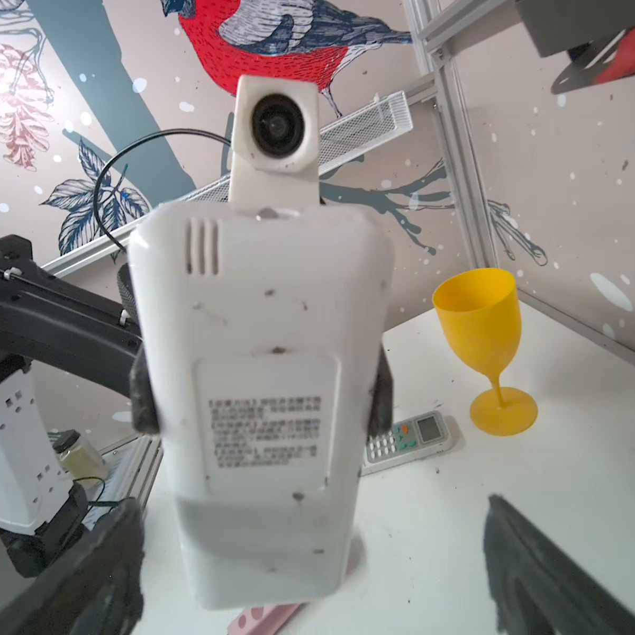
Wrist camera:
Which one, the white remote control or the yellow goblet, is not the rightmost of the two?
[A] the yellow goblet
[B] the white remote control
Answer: [B] the white remote control
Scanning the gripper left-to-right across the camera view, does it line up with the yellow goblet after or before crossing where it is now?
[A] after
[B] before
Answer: [A] after
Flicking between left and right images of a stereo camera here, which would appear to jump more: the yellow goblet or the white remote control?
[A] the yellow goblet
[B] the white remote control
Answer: [B] the white remote control
